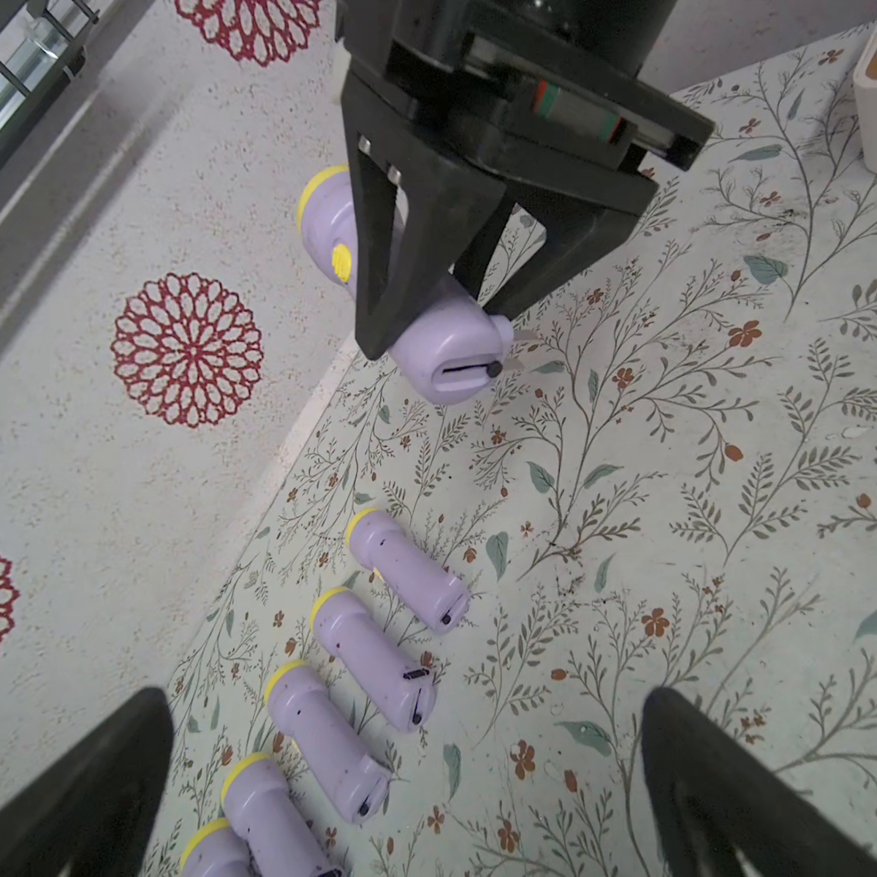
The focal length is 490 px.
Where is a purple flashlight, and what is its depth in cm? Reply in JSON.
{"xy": [397, 683], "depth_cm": 32.5}
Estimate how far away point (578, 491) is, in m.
0.339
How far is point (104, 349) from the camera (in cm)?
52.2
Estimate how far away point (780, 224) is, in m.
0.328
